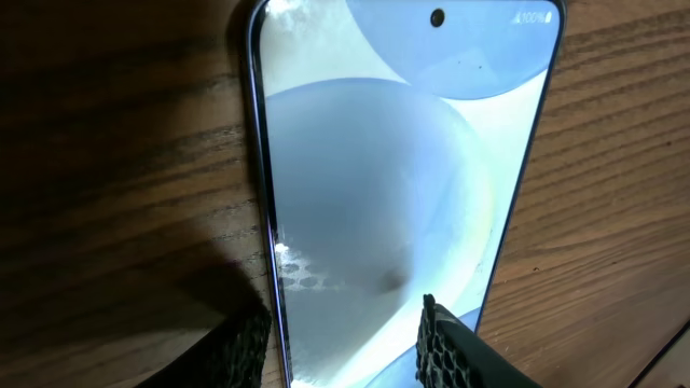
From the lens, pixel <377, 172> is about 3.4 in away.
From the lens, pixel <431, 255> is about 4.4 in away.
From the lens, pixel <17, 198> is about 2.4 in away.
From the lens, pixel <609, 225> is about 6.4 in away.
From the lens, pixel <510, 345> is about 7.0 in away.
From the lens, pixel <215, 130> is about 2.7 in away.
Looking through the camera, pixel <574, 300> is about 7.3 in away.
